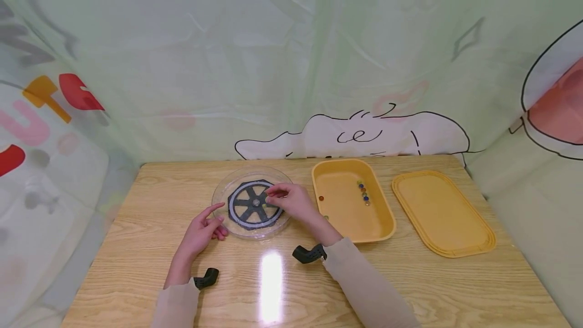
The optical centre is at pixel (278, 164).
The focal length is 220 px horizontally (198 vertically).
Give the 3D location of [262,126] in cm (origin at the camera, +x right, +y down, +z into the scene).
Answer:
(-4.1, -11.1, 56.6)

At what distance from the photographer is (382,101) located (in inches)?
18.40

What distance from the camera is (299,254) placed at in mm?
426

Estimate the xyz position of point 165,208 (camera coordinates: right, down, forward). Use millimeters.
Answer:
(-322, 136, 621)

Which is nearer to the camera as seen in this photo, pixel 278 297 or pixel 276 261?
pixel 278 297

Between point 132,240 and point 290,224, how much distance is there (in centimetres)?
41.2

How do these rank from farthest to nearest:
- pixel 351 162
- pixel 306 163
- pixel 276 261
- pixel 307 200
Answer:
pixel 306 163 → pixel 351 162 → pixel 276 261 → pixel 307 200

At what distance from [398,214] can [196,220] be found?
0.509 meters

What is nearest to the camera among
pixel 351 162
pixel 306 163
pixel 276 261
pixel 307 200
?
pixel 307 200

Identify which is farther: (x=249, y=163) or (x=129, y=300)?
(x=249, y=163)

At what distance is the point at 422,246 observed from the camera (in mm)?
514

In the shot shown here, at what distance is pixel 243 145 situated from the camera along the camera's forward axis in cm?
65.7

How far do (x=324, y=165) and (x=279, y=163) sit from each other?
0.150 meters

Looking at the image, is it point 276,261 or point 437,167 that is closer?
point 276,261

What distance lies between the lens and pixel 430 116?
0.555 meters

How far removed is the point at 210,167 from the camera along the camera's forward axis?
701mm

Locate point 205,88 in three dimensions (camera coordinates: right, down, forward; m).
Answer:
(-0.151, -0.177, 0.455)

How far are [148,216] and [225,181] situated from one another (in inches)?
9.21

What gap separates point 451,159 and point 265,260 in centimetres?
64.9

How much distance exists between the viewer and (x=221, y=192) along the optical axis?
619 millimetres

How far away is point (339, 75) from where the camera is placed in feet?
1.420

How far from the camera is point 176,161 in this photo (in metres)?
0.730

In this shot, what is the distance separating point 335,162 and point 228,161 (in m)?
0.337
